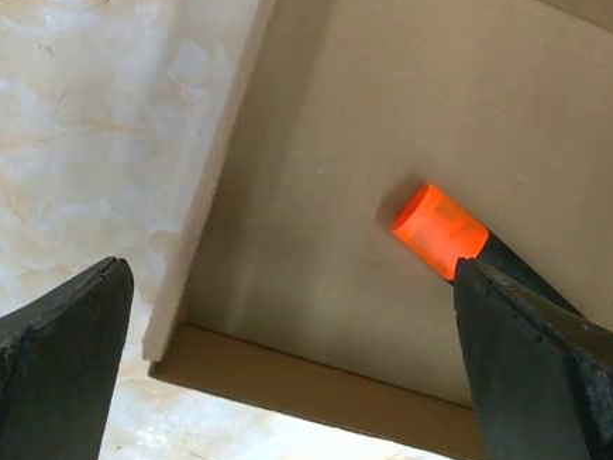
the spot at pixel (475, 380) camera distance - 5.4 in
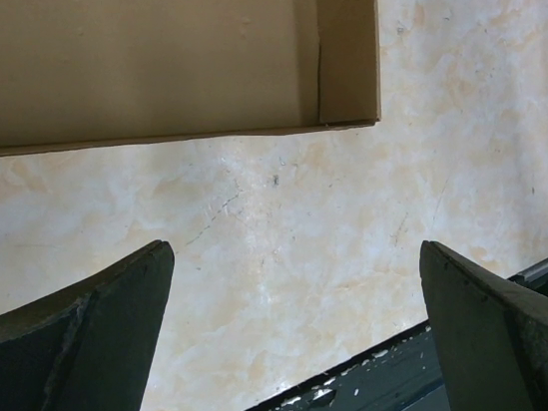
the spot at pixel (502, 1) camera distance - 16.1 in
